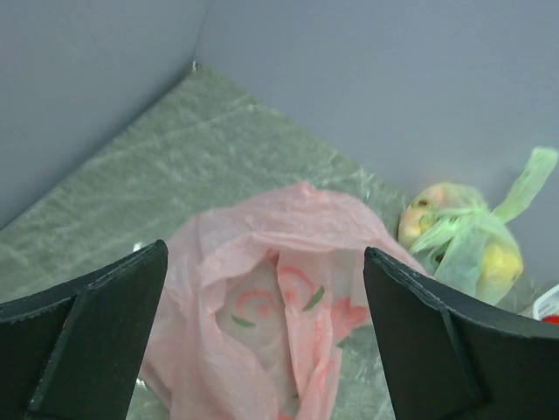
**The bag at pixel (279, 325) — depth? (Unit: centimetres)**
about 48.4 cm

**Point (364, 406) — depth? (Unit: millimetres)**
about 473 mm

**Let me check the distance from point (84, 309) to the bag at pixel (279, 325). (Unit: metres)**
about 0.423 m

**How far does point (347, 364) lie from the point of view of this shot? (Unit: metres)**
about 0.497 m

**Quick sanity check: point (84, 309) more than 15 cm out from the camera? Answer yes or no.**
no

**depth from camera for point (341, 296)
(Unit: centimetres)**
about 48.7 cm

